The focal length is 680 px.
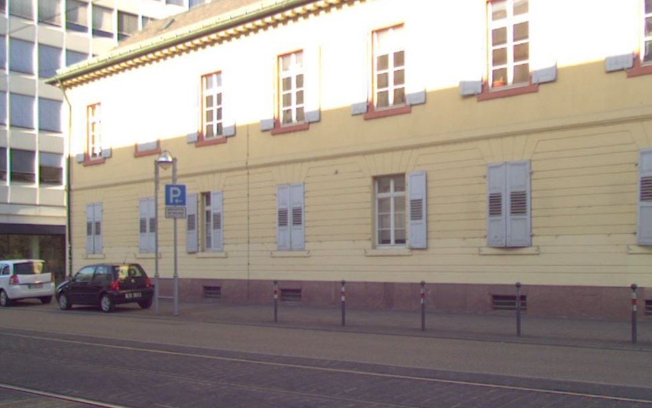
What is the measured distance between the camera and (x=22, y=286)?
2324 cm

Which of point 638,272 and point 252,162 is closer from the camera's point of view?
point 638,272

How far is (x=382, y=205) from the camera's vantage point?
19.7 metres

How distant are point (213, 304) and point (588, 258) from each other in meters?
12.2

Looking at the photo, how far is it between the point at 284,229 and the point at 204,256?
3.71m

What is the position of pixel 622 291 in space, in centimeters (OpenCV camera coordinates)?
(651, 188, 1509)

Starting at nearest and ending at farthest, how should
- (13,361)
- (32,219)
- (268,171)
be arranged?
(13,361)
(268,171)
(32,219)

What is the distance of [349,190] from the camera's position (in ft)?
64.6

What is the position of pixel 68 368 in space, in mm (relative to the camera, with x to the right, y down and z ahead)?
(-3471, 2155, 8885)

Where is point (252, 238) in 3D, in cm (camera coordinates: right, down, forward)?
(-239, 109, 2189)

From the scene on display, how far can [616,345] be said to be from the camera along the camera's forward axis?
1143 cm

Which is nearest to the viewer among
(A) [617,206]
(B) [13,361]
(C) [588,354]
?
(B) [13,361]

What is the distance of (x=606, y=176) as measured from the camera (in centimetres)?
1549

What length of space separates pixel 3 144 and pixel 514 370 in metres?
37.6

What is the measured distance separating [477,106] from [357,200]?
424 cm

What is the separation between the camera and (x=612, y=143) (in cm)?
1545

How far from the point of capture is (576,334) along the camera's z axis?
42.8ft

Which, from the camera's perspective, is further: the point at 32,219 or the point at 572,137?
the point at 32,219

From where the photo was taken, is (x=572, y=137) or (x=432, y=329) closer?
(x=432, y=329)

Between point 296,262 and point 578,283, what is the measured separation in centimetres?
836

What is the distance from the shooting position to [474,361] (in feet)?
32.3

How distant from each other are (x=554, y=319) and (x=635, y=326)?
201 centimetres

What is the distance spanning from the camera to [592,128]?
15.7m
